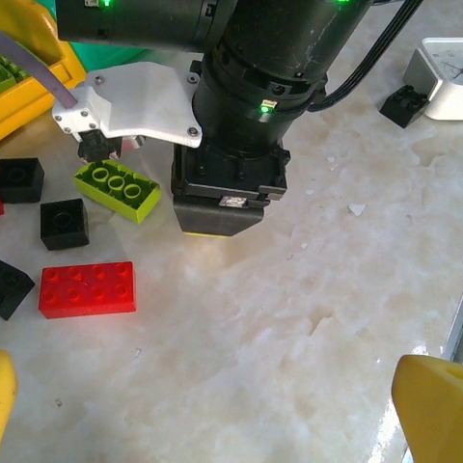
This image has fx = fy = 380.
to line up with the gripper, the red rectangular plastic brick at [96, 288] should go in the frame to the right.
The lime-green brick at [107, 182] is the target; the vertical direction the orange-yellow plastic bin at [24, 19] needs to travel in the image is down.
to get centred horizontally in the frame, the orange-yellow plastic bin at [24, 19] needs to go right.
For the orange-yellow plastic bin at [24, 19] to get to the lime-green brick at [107, 182], it must be dragged across the image to the right.
Considering only the image's vertical axis, the way the red rectangular plastic brick at [96, 288] lies from the lime-green brick at [107, 182] is down.
